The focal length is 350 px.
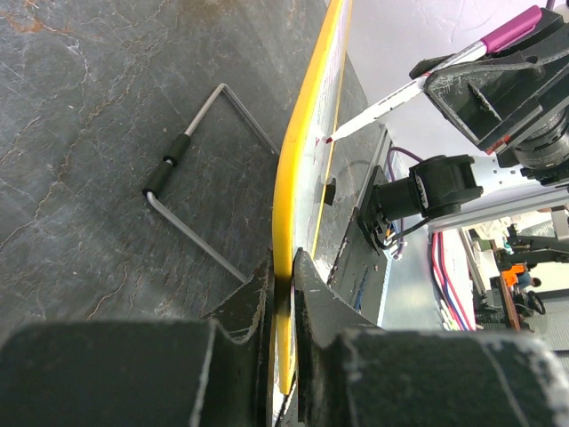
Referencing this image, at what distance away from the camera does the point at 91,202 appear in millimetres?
188

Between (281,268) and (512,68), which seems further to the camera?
(512,68)

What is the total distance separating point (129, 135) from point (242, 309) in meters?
0.18

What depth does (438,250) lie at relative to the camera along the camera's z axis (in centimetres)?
88.9

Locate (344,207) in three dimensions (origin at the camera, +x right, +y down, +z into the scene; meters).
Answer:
(0.075, -0.009, 0.483)

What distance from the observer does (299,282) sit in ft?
0.34

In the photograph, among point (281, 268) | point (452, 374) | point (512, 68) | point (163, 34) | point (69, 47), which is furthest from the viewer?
point (163, 34)

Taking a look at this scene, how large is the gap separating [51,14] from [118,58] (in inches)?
1.58

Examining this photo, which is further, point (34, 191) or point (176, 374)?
point (34, 191)

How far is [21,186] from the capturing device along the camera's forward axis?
162 millimetres

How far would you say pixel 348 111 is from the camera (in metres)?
0.62

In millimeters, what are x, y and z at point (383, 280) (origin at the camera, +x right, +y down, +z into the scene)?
(141, 100, 525)

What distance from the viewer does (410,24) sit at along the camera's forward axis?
0.69m

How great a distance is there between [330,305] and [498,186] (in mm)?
508

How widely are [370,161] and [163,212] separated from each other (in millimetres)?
494

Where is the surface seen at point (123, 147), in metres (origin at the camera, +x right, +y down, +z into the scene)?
(-0.103, -0.041, 0.213)

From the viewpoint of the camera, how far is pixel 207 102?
0.29m

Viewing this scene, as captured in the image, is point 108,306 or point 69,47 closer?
point 108,306

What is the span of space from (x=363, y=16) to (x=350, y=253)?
1.704 ft

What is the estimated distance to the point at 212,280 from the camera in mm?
246

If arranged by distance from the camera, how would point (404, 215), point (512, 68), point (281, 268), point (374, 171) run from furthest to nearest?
point (374, 171), point (404, 215), point (512, 68), point (281, 268)

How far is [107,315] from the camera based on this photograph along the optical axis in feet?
0.59

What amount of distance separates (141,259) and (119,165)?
0.06 meters
